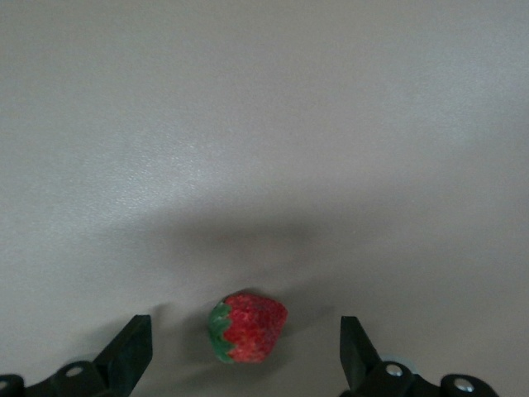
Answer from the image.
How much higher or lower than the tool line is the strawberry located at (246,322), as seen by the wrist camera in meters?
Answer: I'd say 0.008 m up.
